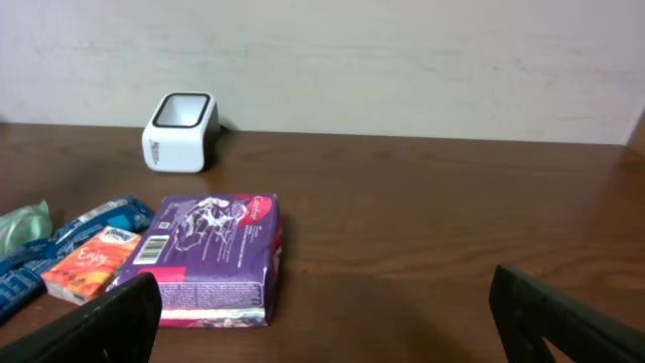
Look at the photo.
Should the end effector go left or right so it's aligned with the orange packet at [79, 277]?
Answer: Left.
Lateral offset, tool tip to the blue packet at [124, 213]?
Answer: Left 0.210 metres.
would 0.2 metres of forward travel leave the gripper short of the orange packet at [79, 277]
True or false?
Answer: False.
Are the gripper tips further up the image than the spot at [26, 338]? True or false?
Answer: True.
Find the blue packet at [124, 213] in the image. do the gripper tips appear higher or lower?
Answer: Lower.
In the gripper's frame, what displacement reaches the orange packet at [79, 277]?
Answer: Left 0.202 metres, then down 0.116 metres, then forward 0.139 metres.
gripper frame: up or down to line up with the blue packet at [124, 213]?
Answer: Down.
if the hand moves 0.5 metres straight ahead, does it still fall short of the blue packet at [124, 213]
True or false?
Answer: False.
